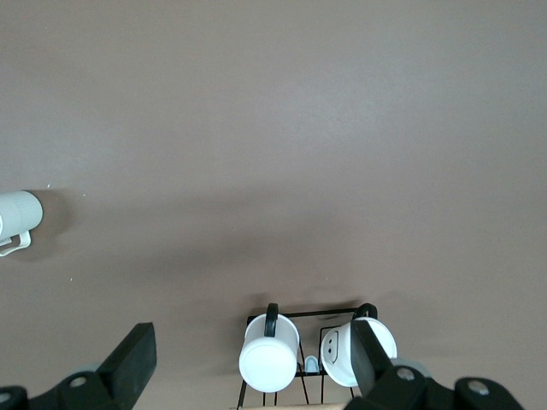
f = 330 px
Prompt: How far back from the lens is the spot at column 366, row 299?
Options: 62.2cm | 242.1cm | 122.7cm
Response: 62.2cm

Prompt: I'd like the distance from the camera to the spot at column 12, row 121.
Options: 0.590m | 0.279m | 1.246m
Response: 0.590m

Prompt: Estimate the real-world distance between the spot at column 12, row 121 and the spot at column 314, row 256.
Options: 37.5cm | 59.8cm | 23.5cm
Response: 59.8cm

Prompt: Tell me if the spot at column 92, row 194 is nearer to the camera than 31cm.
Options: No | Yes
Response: No

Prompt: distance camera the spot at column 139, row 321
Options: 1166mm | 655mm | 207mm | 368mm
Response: 655mm

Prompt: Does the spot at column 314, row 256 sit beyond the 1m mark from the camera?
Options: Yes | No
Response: No

